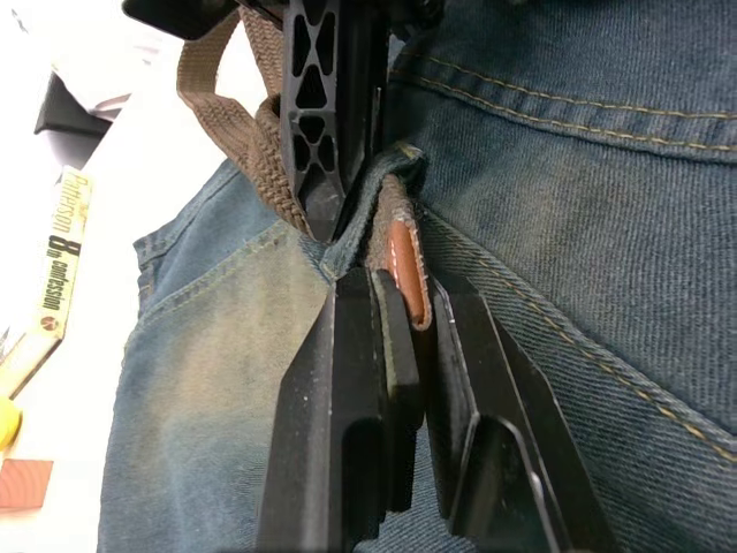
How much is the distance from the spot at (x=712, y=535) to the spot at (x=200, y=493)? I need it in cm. 16.7 cm.
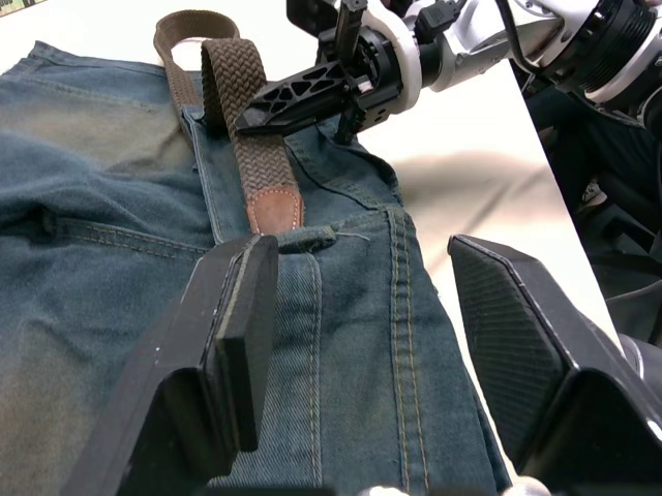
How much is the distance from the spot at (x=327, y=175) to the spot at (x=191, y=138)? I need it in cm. 10.5 cm.
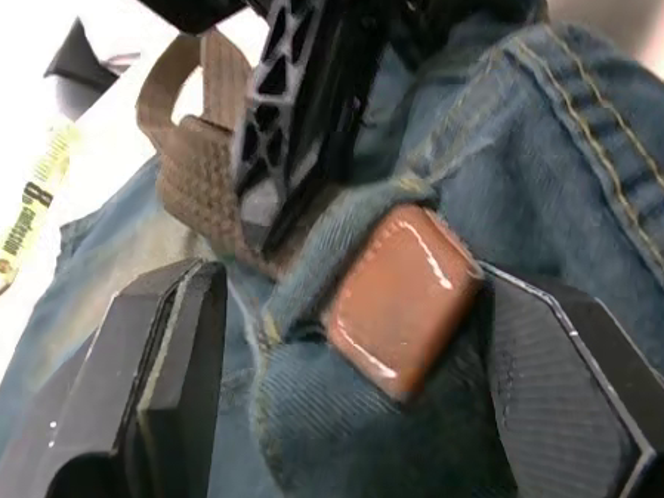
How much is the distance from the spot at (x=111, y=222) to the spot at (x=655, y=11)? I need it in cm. 32.8 cm.
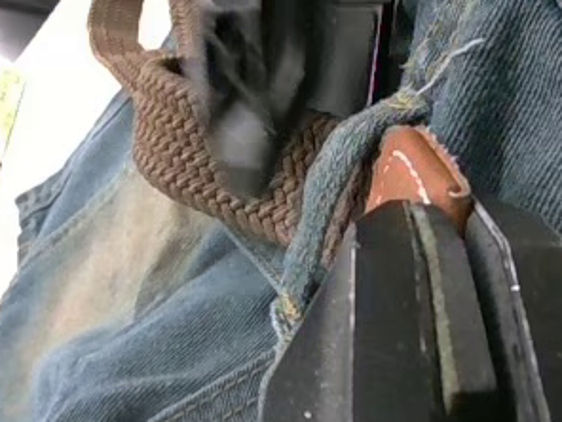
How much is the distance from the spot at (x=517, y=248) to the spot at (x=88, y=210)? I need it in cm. 33.2 cm.
